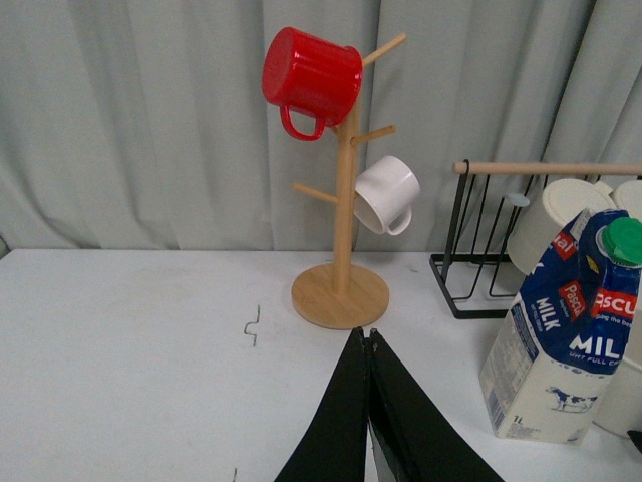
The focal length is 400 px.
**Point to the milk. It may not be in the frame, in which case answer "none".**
x=563, y=332

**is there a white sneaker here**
No

